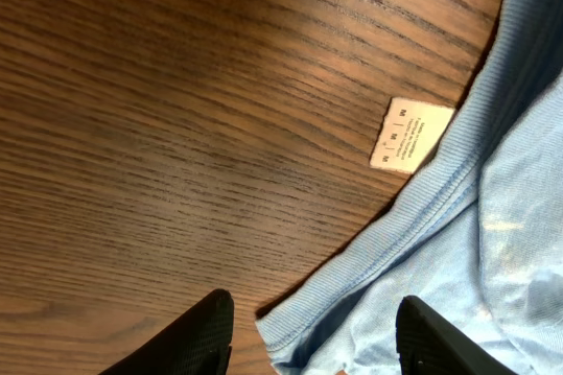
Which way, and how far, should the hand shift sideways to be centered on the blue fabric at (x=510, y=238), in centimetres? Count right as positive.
8.4
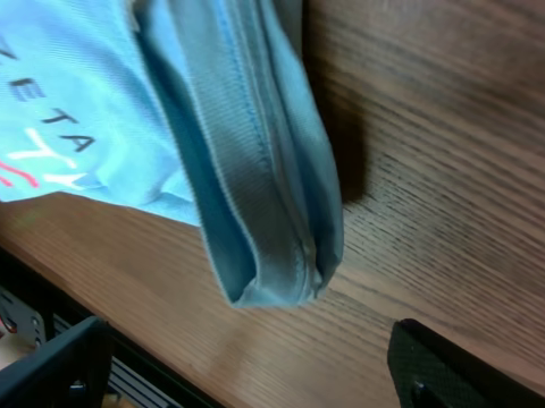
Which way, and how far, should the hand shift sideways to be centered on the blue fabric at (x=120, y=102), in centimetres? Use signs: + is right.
-4.6
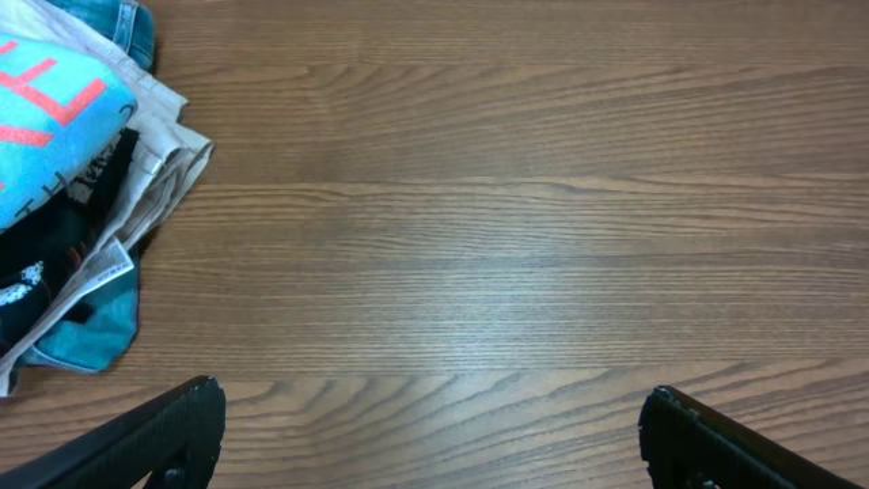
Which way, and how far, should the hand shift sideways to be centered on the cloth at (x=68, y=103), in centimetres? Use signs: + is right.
-19.0
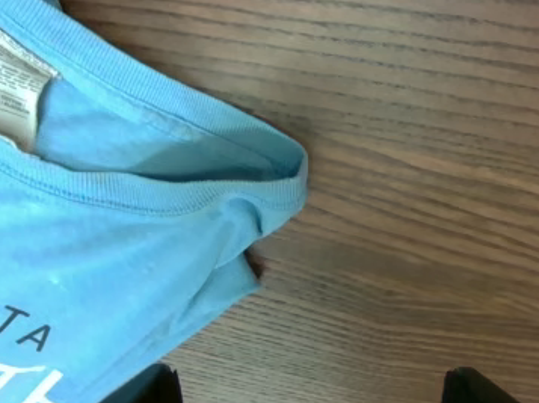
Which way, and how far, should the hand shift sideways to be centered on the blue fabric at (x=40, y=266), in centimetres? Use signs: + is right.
-13.5
